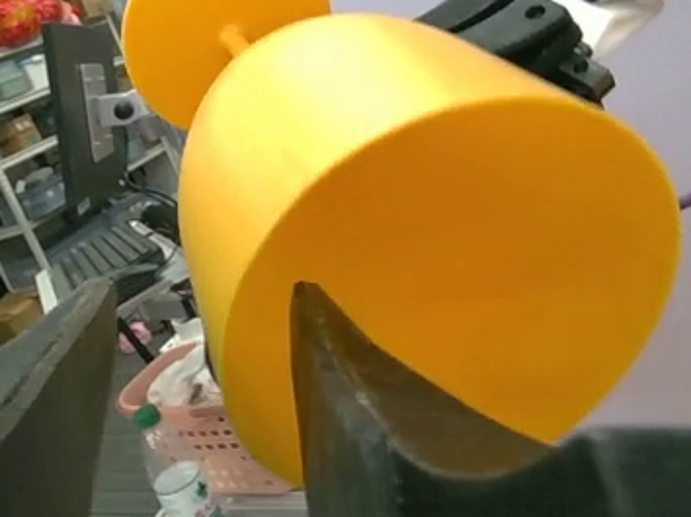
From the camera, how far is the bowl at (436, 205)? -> 126 mm
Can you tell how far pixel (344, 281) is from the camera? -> 128 mm
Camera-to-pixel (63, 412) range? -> 96 mm
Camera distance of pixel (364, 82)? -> 130 mm
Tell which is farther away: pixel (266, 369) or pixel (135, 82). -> pixel (135, 82)
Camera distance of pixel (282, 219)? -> 116 mm
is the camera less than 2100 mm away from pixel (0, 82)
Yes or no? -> no
